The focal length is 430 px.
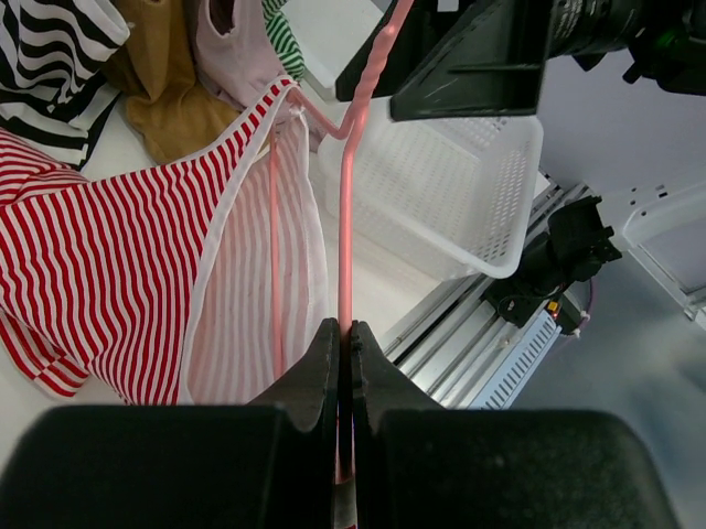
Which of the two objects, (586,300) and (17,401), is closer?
(17,401)

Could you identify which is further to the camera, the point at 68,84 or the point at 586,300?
the point at 586,300

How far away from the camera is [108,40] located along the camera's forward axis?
0.35m

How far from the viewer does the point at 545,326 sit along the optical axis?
611 mm

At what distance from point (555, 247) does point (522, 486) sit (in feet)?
1.91

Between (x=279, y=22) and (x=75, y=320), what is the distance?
1.630 feet

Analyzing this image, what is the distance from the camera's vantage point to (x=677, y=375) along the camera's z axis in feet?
2.21

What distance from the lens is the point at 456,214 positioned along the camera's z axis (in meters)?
0.65

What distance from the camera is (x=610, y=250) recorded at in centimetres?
51.2

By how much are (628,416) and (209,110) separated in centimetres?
69.2

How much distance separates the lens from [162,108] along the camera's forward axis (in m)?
0.51

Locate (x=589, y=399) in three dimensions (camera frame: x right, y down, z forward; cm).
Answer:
(32.0, 17.9, 58.1)

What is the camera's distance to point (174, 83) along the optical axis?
19.82 inches

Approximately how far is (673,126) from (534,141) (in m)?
0.26

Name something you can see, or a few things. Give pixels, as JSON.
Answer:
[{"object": "pink hanger", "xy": [344, 219]}]

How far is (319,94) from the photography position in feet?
2.15

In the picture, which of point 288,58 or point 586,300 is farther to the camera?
point 586,300

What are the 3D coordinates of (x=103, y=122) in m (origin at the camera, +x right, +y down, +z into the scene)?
(-0.288, -0.167, 0.488)
